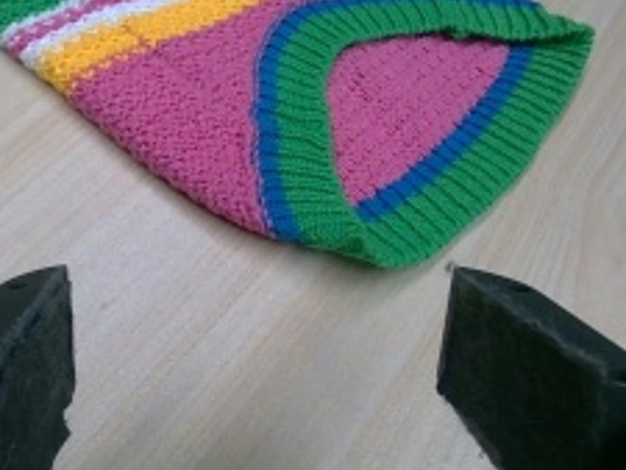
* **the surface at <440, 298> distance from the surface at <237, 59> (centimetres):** 9
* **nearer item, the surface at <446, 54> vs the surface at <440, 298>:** surface at <440, 298>
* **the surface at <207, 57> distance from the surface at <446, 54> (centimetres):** 9
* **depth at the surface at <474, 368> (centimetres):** 10
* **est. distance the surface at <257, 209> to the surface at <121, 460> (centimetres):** 7
